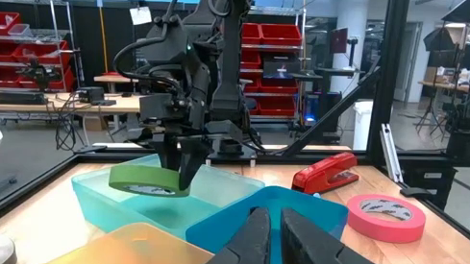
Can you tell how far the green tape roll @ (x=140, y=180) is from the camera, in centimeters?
Estimated at 41.9 centimeters.
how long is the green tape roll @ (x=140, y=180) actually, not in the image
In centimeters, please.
Estimated 9.4 centimeters.
